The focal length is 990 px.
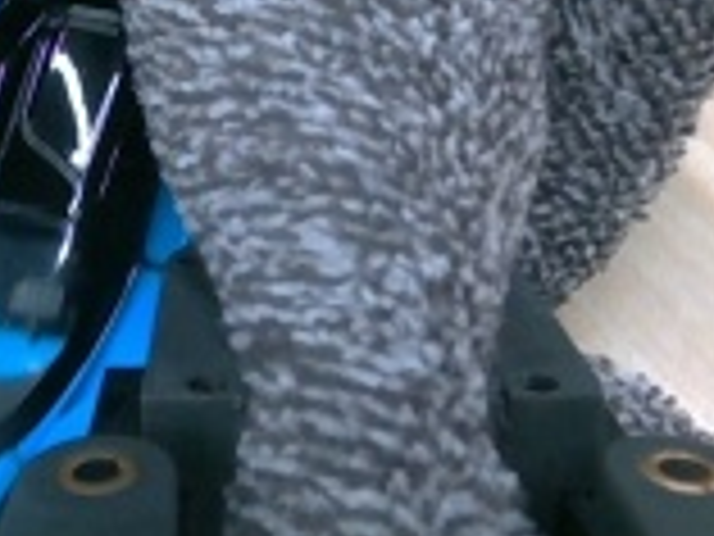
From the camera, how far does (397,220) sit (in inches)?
3.07

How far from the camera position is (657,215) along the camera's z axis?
0.143 metres

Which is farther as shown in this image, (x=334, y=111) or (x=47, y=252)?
(x=47, y=252)

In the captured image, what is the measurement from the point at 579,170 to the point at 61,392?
60mm

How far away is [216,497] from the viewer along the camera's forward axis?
0.071m

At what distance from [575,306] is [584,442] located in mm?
61

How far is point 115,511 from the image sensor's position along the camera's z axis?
0.062 metres

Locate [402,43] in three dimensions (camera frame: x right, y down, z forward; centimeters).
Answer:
(0.3, -1.8, 8.2)

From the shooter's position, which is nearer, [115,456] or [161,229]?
[115,456]

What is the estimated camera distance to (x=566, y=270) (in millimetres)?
125

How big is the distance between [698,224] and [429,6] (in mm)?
73

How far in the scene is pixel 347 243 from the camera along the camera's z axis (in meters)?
0.077

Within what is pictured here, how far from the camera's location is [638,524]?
0.064m

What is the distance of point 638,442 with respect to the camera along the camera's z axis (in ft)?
0.243

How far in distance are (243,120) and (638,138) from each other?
0.046 m

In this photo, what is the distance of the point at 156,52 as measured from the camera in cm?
8.3

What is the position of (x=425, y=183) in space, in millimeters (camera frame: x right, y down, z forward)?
(5, -7, 80)

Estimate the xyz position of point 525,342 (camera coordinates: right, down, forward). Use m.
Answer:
(0.013, 0.006, 0.083)

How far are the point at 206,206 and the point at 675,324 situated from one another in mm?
78

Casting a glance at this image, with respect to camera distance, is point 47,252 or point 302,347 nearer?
point 302,347
